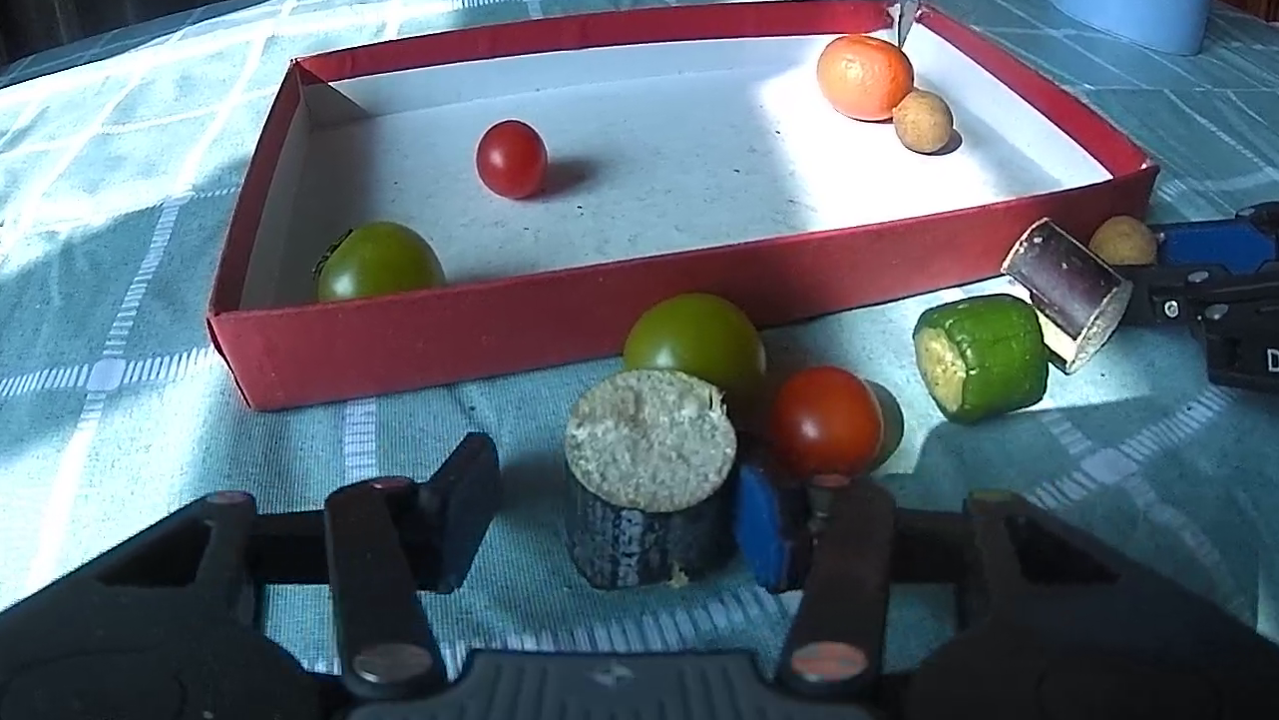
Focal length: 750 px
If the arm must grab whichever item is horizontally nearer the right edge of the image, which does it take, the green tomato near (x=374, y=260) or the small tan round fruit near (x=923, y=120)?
the small tan round fruit

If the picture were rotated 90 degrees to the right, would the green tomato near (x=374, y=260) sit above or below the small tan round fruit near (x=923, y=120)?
above

